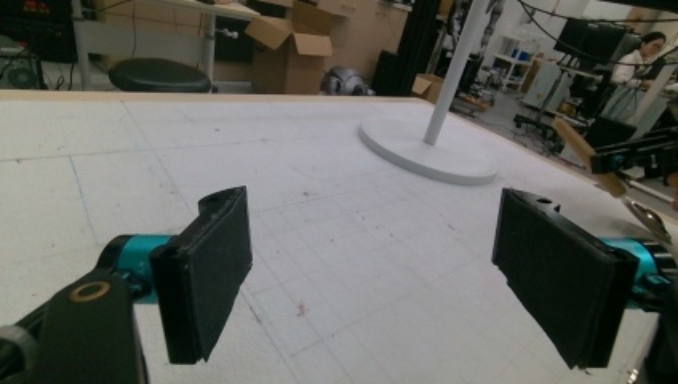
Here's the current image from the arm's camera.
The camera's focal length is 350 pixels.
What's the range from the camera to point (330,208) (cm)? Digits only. 32.1
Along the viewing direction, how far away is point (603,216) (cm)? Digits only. 46.0
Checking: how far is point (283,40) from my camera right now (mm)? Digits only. 2144
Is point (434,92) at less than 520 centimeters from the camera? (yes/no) Yes.
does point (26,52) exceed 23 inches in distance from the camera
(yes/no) Yes.
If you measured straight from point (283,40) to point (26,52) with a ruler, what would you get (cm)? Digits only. 124.3
